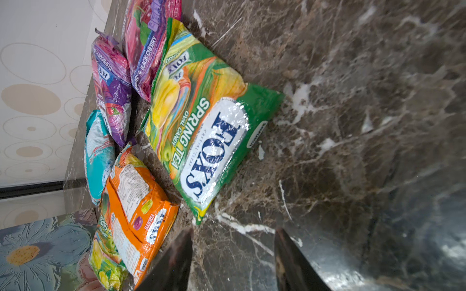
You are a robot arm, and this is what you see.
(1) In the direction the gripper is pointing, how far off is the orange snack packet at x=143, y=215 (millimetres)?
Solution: 77mm.
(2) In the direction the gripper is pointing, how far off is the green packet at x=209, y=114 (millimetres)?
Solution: 63mm.
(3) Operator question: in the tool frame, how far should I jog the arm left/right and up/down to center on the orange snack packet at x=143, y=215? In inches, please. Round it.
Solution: 4in to the left and 3in down.
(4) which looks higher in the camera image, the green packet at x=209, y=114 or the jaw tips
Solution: The green packet at x=209, y=114.
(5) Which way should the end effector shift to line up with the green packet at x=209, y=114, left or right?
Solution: Left.
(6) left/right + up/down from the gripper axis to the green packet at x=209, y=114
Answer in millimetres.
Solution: 17mm to the left and 49mm up.
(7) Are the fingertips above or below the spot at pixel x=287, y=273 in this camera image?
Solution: Above.
